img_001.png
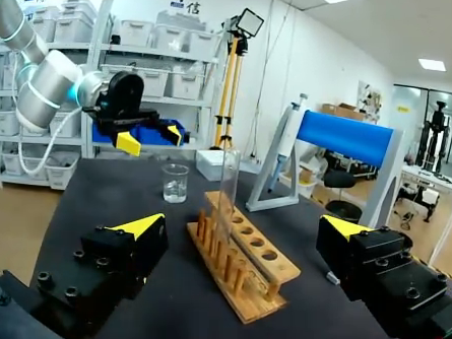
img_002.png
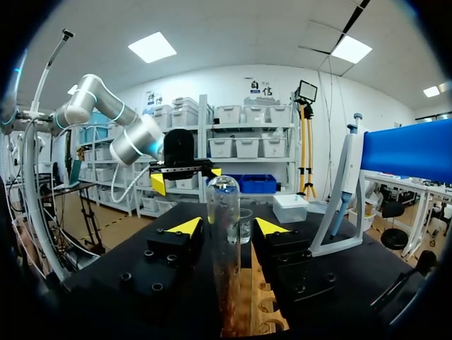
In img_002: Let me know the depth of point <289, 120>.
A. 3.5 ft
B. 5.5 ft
B
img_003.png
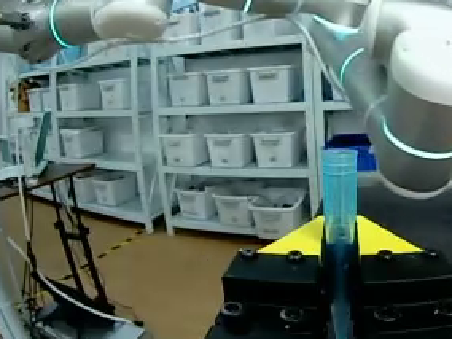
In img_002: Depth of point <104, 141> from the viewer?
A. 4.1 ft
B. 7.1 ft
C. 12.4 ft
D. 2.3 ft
B
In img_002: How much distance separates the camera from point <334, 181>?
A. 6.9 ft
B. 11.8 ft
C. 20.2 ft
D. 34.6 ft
A
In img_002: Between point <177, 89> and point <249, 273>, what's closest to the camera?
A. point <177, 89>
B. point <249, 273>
B
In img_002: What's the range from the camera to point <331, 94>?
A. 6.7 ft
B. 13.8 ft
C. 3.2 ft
A
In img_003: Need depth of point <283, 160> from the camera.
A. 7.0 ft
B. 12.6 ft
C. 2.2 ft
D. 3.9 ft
A
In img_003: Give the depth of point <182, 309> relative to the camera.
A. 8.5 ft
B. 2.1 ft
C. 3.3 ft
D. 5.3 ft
D
